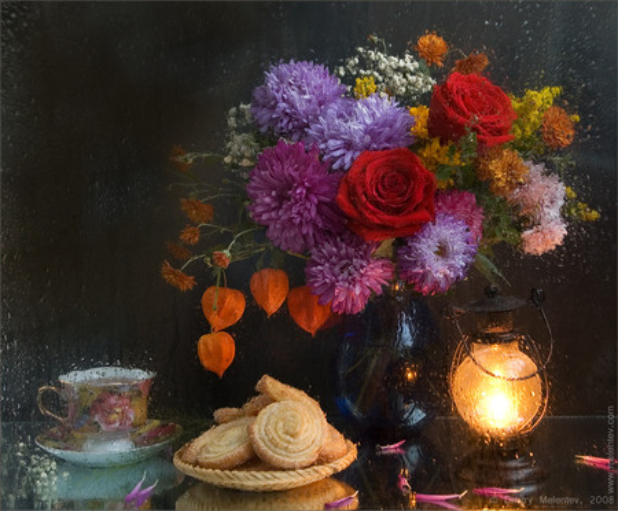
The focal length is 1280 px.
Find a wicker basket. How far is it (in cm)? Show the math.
Position in the image: (265, 474)
Edges: (176, 467), (355, 459)
Size in pixels = sqrt((355 - 176)^2 + (467 - 459)^2) = 179 px
Physical size: about 17.4 cm
Depth = focal length * physical size / size in pixels = 1280 * 17.4 / 179 = 124.4 cm
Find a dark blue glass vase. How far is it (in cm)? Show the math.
Position in the image: (390, 368)
Edges: (381, 441), (400, 285)
Size in pixels = sqrt((400 - 381)^2 + (441 - 285)^2) = 157 px
Physical size: about 17.4 cm
Depth = focal length * physical size / size in pixels = 1280 * 17.4 / 157 = 141.9 cm
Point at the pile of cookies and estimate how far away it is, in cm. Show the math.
Position in the image: (268, 432)
Edges: (184, 448), (333, 426)
Size in pixels = sqrt((333 - 184)^2 + (448 - 426)^2) = 151 px
Physical size: about 14.9 cm
Depth = focal length * physical size / size in pixels = 1280 * 14.9 / 151 = 126.3 cm
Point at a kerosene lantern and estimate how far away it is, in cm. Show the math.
Position in the image: (500, 389)
Edges: (496, 287), (503, 485)
Size in pixels = sqrt((503 - 496)^2 + (485 - 287)^2) = 198 px
Physical size: about 21.0 cm
Depth = focal length * physical size / size in pixels = 1280 * 21.0 / 198 = 135.8 cm
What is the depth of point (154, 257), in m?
1.582
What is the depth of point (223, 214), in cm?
158.4
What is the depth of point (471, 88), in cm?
130.5
